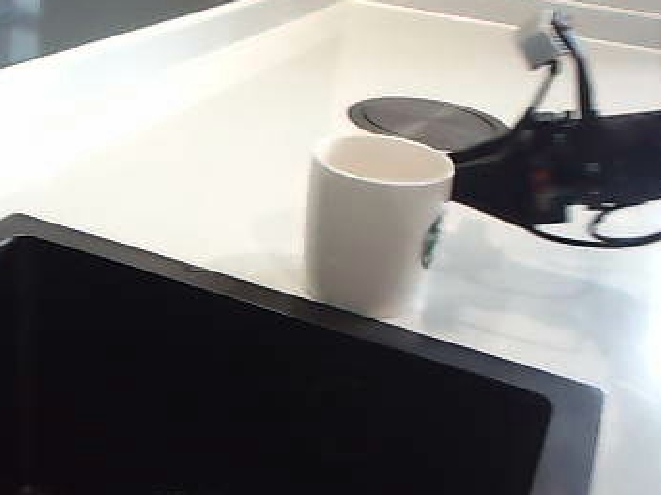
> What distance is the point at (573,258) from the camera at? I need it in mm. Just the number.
649
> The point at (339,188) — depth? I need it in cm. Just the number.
50.5
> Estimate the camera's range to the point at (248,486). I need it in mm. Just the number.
559
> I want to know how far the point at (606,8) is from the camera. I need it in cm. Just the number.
131.5
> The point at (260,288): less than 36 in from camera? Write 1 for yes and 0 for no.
1
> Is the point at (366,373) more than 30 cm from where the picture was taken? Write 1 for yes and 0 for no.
1
